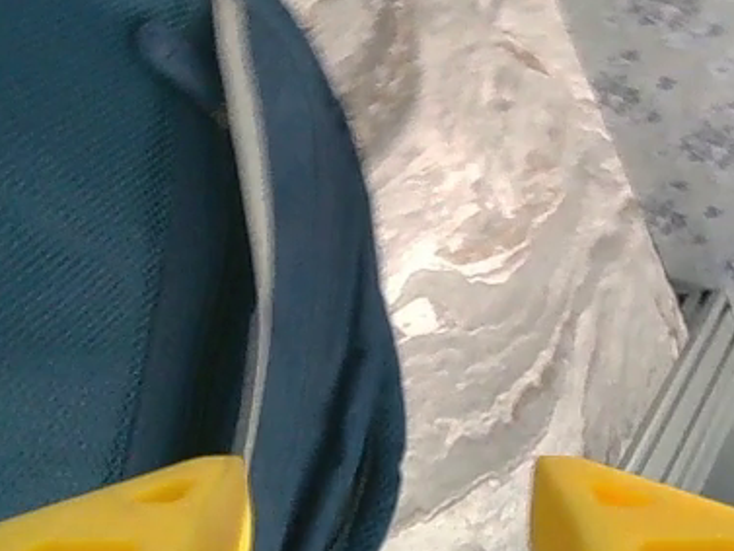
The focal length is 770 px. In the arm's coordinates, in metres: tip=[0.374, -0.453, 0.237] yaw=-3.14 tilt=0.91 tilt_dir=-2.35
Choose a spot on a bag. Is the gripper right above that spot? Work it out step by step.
Bag: pixel (63, 257)
Going straight down, the gripper lands at: (41, 411)
Error right in the picture ≈ 0.003 m
Error up in the picture ≈ 0.038 m
Picture right, in the arm's axes = (cos(yaw), sin(yaw)) = (cos(-3.14), sin(-3.14)) = (-1.000, -0.002)
Picture up, in the arm's axes = (-sin(yaw), cos(yaw)) = (0.002, -1.000)
Move = error right × picture right + error up × picture up = 0.003 × (-1.000, -0.002) + 0.038 × (0.002, -1.000) = (-0.003, -0.038) m
New position = tip + move = (0.374, -0.453) + (-0.003, -0.038) = (0.371, -0.491) m
Distance to move = √((-0.003)² + (-0.038)²) = 0.038 m
Lined up (within 0.02 m)? 0.038 ≥ 0.02, so no
